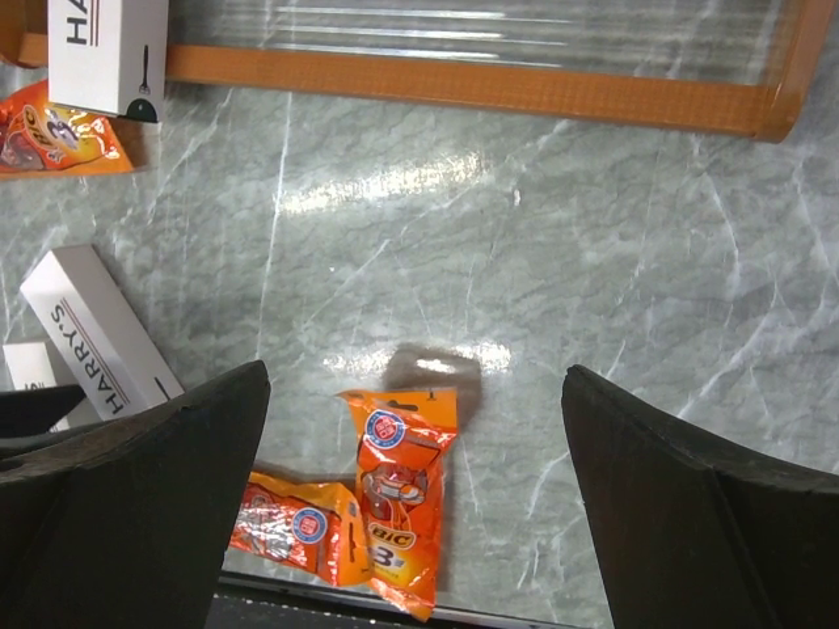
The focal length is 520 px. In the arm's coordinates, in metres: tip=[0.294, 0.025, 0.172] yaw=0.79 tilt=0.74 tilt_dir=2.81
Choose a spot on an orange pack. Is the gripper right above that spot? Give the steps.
Orange pack: at (307, 527)
Going straight down, the gripper lands at: (527, 286)
Error right in the image ≈ -0.143 m
Error up in the image ≈ -0.178 m
Image right, in the arm's axes = (cos(yaw), sin(yaw)) = (cos(0.79), sin(0.79)) = (0.704, 0.710)
Image up, in the arm's axes = (-sin(yaw), cos(yaw)) = (-0.710, 0.704)
Move = error right · image right + error up · image up = -0.143 · (0.704, 0.710) + (-0.178) · (-0.710, 0.704) = (0.026, -0.227) m
Goal = tip + move = (0.294, 0.025) + (0.026, -0.227) = (0.320, -0.202) m
Length of the move = √(0.026² + (-0.227)²) = 0.228 m
Lined up (within 0.02 m)? 0.228 ≥ 0.02, so no
